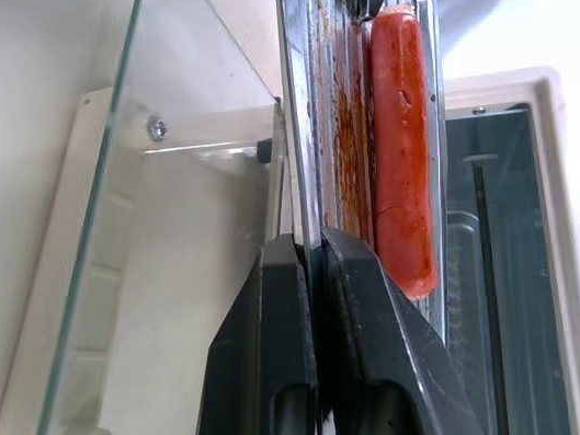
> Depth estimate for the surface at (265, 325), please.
Depth: 62 millimeters.
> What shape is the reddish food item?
It is a long cylinder with rounded ends.
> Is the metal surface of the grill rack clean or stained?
Stained with brown residue
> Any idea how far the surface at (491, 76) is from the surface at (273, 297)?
My estimate is 233 millimeters.
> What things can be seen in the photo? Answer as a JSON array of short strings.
["sausage", "stained metal rack", "black gripper jaws", "clear panel", "screw", "dark tray with a pale rim"]
